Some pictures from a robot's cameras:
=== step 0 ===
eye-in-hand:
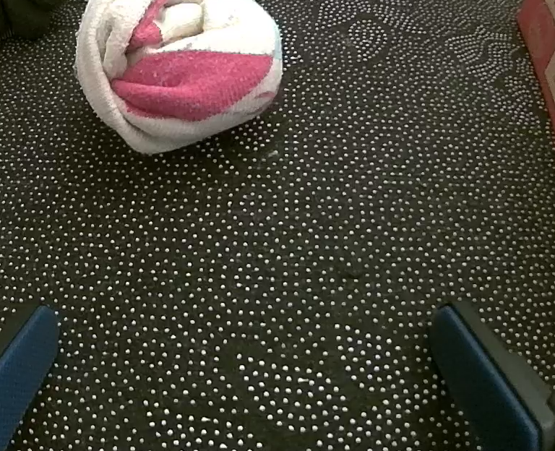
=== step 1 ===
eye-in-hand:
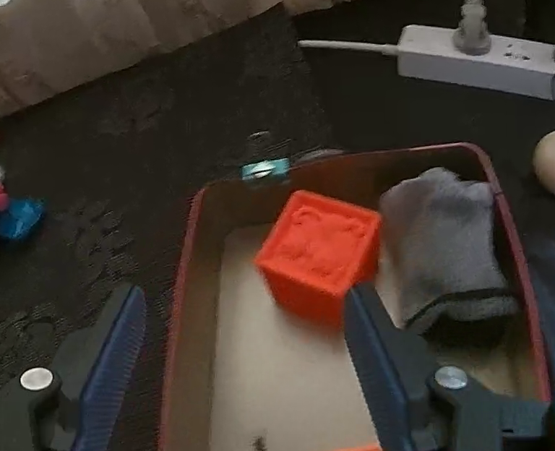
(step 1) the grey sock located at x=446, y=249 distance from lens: 0.213 meters
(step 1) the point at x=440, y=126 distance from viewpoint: 0.330 meters
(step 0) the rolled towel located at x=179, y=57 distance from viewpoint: 0.113 meters
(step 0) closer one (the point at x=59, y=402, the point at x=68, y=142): The point at x=59, y=402
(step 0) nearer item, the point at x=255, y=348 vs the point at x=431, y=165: The point at x=255, y=348
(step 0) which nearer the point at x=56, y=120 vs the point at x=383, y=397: The point at x=383, y=397
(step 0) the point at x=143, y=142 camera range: 0.123 meters
